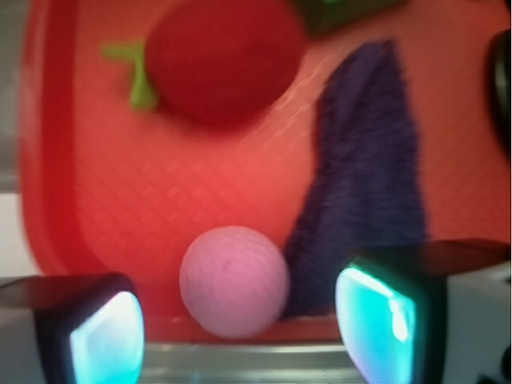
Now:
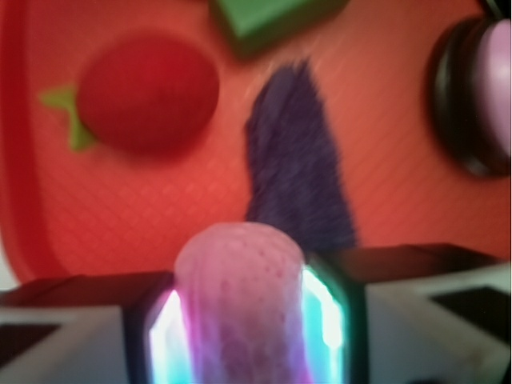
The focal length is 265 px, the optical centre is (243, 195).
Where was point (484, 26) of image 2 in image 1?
out of view
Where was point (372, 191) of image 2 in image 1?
[444, 182]
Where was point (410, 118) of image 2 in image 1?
[481, 109]
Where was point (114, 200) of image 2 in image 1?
[161, 175]
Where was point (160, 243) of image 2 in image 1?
[209, 228]
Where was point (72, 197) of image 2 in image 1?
[111, 169]
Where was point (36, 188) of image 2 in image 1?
[69, 156]
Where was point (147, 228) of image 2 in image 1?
[196, 210]
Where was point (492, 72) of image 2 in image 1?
out of view
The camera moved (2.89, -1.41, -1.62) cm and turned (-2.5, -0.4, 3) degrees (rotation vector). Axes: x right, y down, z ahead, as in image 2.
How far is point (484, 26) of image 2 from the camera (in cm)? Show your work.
In image 1: out of view, so can't triangulate
Depth ~ 9.7 cm
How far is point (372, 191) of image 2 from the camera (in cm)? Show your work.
In image 1: (444, 182)
Lens distortion: too large to triangulate
Depth ~ 13.3 cm
